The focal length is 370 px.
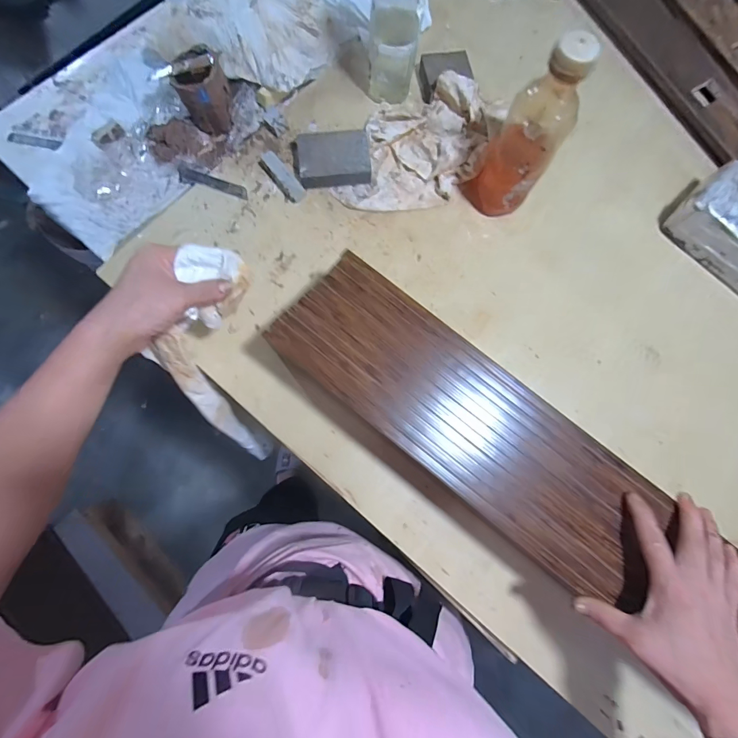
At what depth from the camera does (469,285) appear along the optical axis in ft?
1.65

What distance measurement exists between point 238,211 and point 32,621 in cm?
118.2

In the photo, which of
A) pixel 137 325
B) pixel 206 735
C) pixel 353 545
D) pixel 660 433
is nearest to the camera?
pixel 206 735

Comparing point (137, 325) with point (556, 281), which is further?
point (556, 281)

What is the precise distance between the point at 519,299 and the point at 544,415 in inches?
7.56

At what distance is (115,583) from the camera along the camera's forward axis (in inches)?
39.63

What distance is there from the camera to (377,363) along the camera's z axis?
0.38m

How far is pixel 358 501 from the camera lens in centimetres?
43.6

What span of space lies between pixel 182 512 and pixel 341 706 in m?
1.23

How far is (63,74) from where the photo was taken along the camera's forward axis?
1.779 feet

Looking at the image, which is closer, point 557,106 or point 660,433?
point 557,106

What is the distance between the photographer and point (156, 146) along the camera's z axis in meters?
0.52

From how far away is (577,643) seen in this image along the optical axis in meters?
0.42

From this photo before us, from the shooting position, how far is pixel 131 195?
514mm

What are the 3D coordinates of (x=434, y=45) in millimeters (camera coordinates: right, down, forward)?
(103, -507, 574)

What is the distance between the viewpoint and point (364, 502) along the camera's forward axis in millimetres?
436

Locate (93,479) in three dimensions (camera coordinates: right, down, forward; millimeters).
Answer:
(-886, 354, 1176)

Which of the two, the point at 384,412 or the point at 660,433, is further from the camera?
the point at 660,433

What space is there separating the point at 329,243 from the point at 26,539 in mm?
426

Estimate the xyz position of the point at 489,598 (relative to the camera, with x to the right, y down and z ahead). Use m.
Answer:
(0.139, 0.265, 0.423)

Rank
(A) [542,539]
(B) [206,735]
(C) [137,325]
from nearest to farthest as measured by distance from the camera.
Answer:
(B) [206,735] → (C) [137,325] → (A) [542,539]

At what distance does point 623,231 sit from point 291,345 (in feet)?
1.65

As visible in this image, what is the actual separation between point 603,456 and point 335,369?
0.954ft
